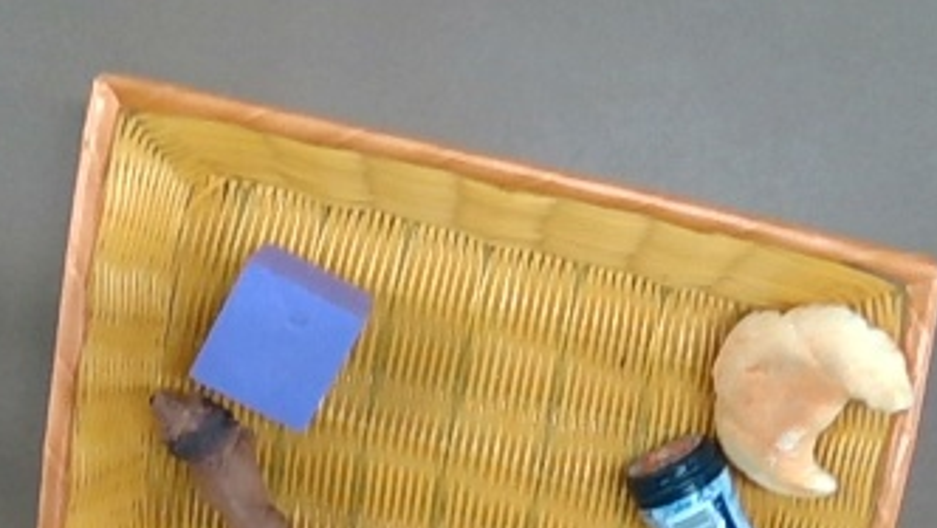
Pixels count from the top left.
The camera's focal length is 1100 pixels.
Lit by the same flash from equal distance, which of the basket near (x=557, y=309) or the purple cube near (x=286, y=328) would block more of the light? the basket
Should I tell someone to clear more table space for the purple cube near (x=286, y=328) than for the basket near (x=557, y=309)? no
